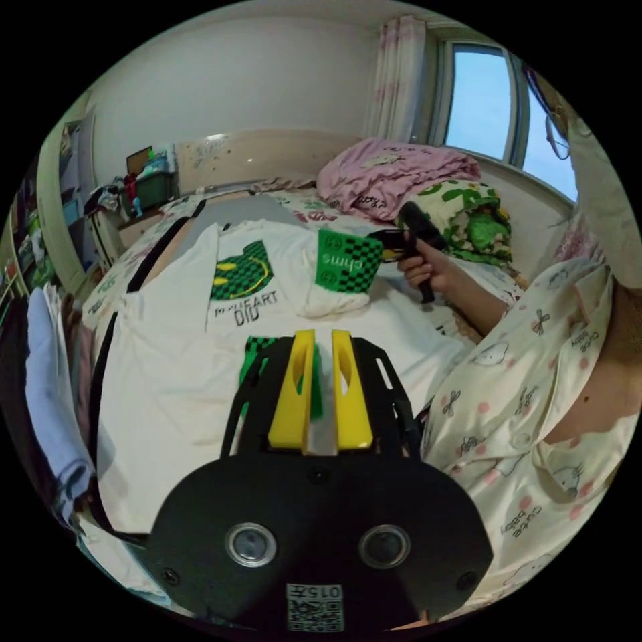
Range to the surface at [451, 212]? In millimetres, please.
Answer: 818
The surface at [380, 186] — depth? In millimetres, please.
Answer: 1065
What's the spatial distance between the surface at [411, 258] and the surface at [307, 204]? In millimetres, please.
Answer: 1265
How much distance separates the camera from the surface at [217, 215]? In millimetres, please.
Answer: 1108
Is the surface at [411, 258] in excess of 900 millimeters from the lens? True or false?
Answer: false
